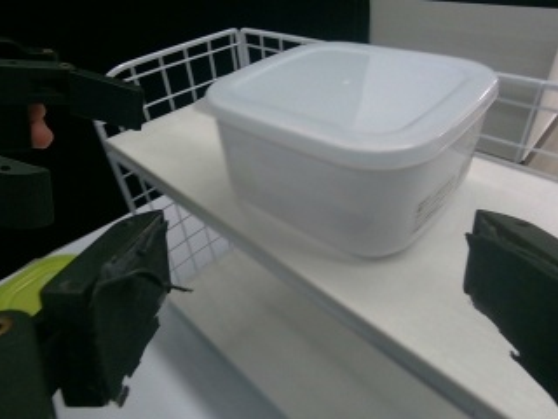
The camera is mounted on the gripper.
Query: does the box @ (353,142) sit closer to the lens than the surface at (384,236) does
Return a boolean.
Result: True
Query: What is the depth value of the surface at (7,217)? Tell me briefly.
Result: Around 5 in.
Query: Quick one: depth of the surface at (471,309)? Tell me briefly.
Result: It's 6 in away.
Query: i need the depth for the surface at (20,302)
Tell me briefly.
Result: Looks like 15 in.
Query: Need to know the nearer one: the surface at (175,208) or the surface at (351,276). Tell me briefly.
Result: The surface at (351,276) is closest.
